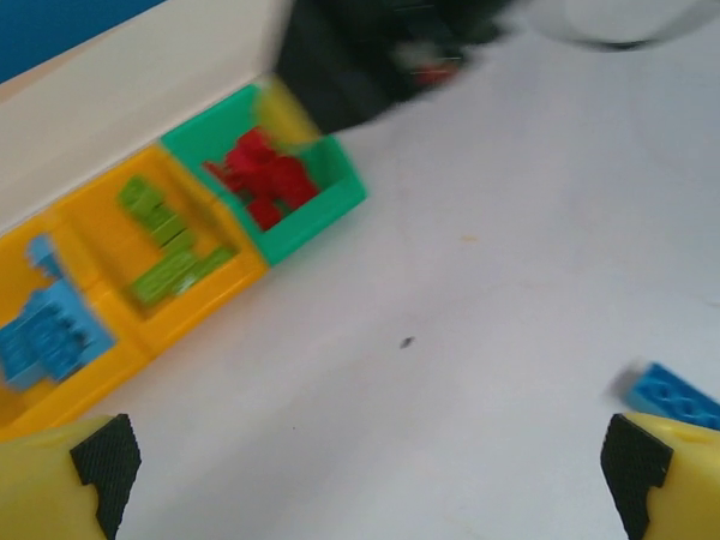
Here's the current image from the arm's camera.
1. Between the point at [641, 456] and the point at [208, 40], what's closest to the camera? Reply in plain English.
Pretty sure it's the point at [641, 456].
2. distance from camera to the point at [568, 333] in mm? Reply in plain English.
About 376 mm.
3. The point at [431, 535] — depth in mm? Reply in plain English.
The camera is 310 mm from the point at [431, 535].
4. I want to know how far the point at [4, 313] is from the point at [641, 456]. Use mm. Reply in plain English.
It's about 538 mm.
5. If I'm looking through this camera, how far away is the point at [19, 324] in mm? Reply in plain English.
421 mm from the camera.
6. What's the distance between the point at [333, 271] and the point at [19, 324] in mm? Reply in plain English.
Roughly 286 mm.
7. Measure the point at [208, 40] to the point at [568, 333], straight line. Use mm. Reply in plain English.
I get 553 mm.
